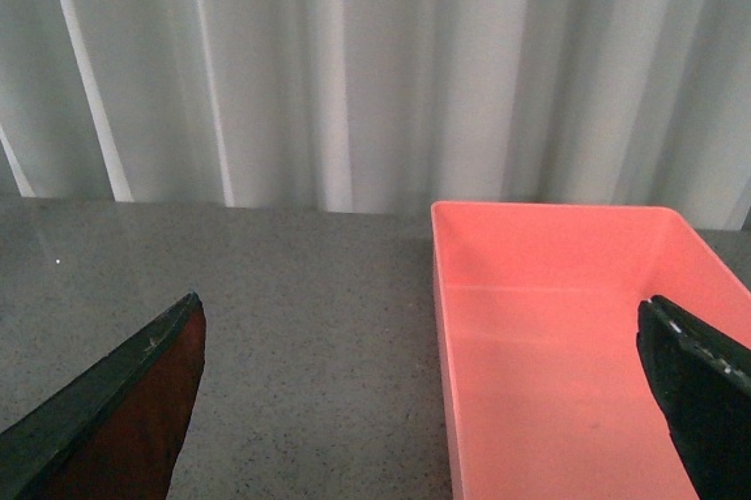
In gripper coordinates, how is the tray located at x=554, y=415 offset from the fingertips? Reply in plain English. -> That's 14.0 cm to the right, 29.5 cm down and 19.6 cm forward.
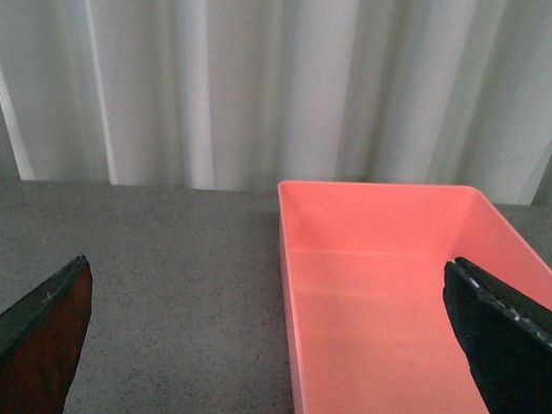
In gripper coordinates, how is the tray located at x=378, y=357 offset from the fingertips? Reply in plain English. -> That's 14.1 cm to the right, 29.4 cm down and 19.2 cm forward.
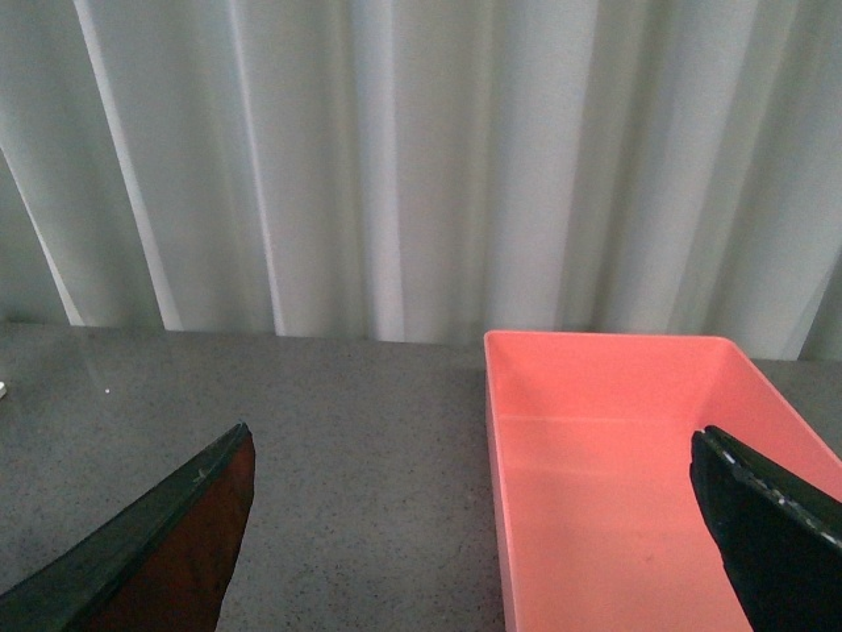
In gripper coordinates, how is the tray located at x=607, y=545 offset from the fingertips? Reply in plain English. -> That's 14.0 cm to the right, 29.4 cm down and 19.6 cm forward.
